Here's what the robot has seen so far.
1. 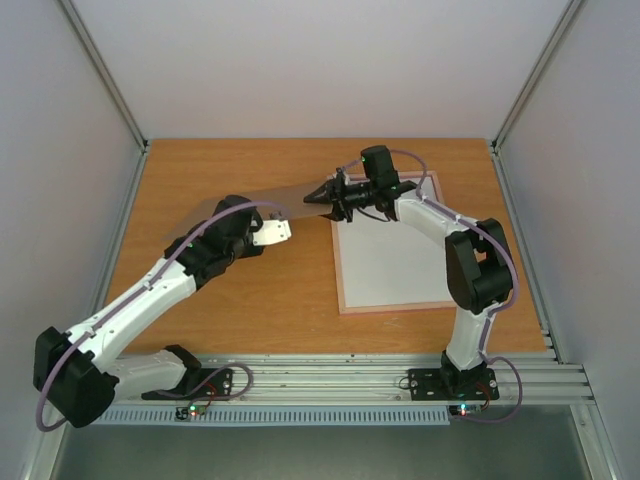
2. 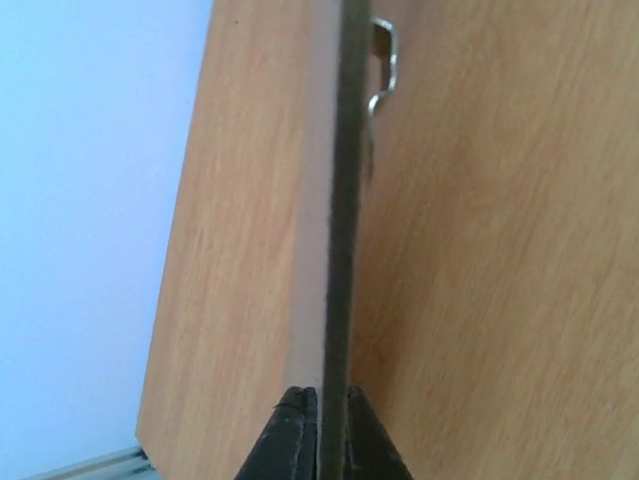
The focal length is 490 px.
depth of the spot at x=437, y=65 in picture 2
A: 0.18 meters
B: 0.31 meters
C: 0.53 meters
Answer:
B
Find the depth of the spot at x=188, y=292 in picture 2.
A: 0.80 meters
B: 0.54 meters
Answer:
B
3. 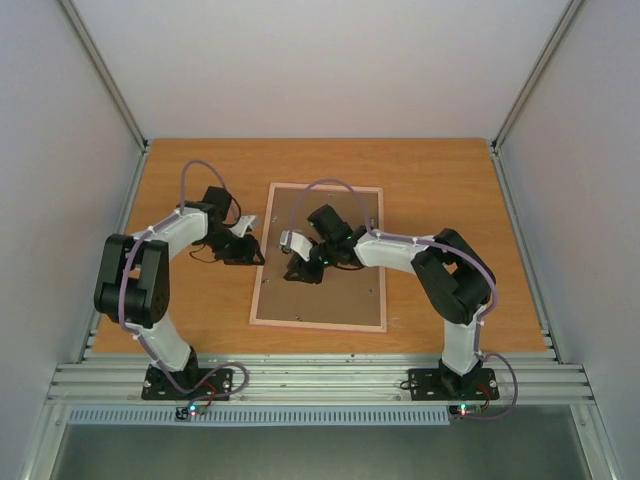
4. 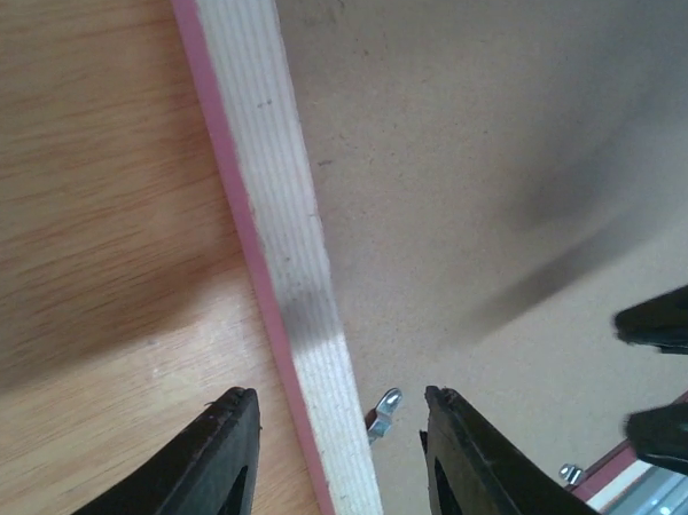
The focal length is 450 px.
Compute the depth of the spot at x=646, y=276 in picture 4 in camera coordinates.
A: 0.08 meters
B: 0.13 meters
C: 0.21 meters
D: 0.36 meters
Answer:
C
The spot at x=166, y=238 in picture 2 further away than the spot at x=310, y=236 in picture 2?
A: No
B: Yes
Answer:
B
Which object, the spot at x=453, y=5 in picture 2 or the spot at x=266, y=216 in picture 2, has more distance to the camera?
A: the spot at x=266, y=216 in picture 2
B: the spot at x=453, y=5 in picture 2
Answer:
A
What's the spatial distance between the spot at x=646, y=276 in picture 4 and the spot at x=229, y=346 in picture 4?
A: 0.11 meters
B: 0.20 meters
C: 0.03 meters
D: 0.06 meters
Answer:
B
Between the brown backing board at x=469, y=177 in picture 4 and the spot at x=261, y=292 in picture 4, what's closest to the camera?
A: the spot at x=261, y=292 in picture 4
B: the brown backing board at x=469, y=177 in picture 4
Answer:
A
